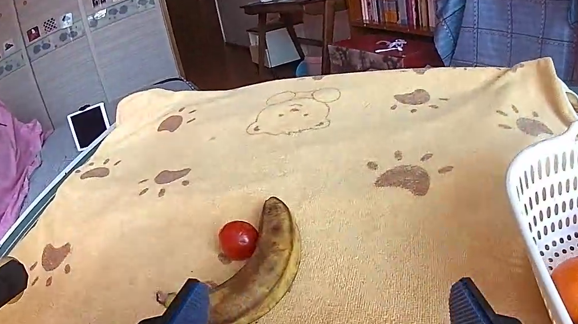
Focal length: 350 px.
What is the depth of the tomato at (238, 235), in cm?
25.4
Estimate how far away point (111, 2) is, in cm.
265.1
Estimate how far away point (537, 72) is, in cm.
38.9
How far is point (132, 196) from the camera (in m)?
0.33
